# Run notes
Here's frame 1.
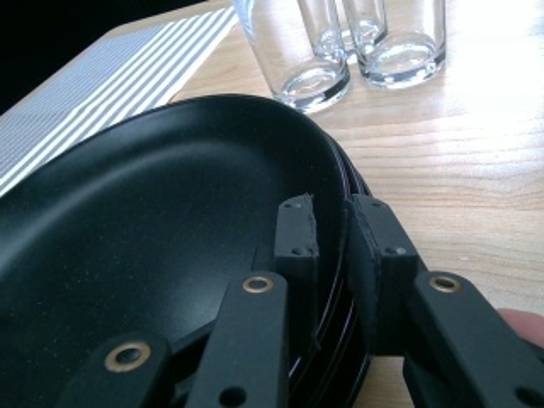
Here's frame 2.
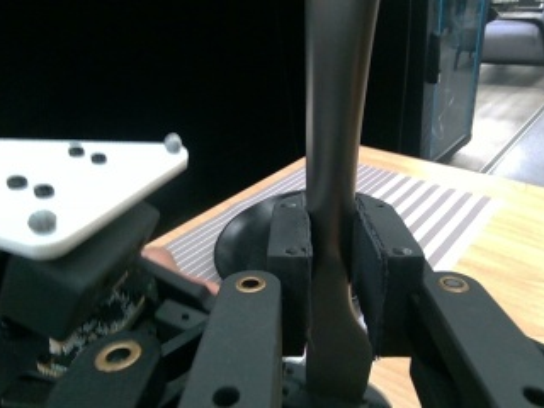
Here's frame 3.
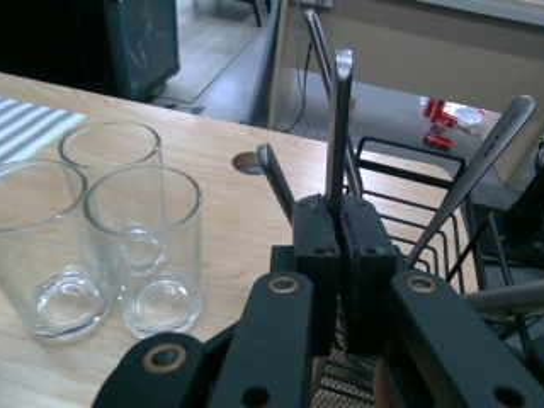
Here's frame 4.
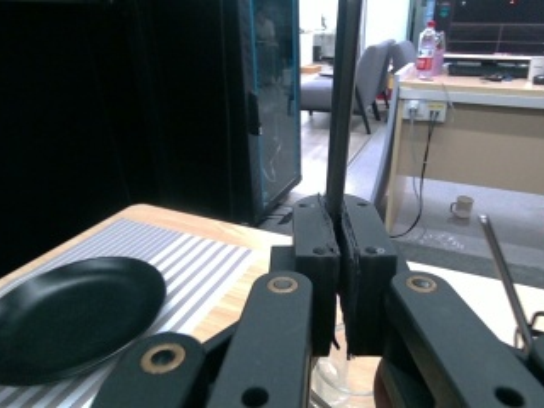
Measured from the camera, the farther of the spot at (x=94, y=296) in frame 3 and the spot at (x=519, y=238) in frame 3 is the spot at (x=519, y=238) in frame 3.
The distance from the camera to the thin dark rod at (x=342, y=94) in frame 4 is 0.086 m.
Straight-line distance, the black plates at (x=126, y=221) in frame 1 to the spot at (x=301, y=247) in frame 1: 0.149 m.
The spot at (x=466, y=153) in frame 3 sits 1.875 m from the camera.
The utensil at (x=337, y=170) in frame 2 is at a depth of 0.080 m.
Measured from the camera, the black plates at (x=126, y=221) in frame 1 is 0.202 m away.
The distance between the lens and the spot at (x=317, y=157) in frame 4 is 2.861 m.
